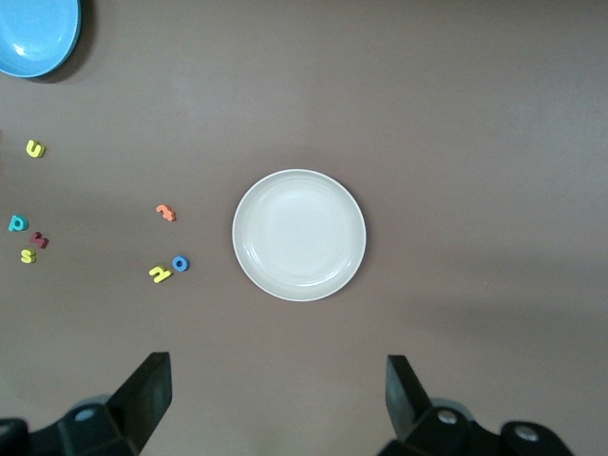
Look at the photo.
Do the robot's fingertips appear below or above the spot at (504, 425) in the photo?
above
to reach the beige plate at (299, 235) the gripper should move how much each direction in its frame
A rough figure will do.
right by 0 cm, up by 0 cm and forward by 40 cm
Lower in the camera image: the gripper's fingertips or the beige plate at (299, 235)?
the gripper's fingertips
